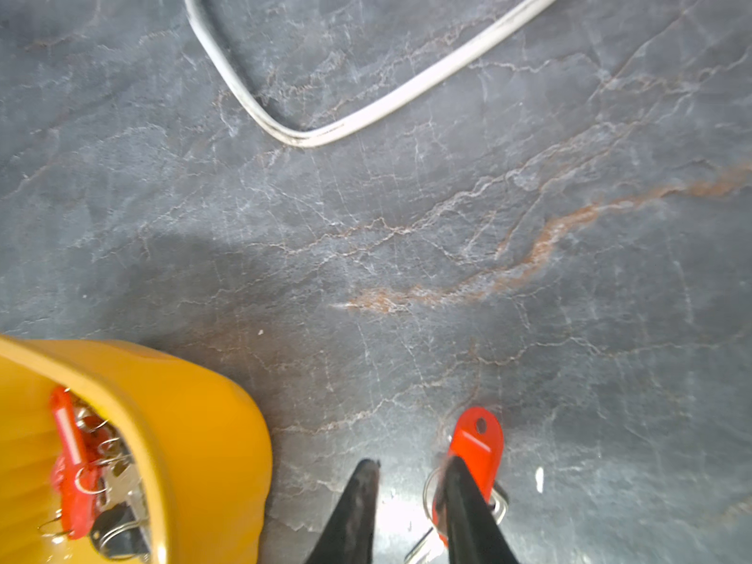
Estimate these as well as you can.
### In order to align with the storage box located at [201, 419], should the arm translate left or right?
left

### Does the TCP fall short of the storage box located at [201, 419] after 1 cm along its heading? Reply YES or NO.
YES.

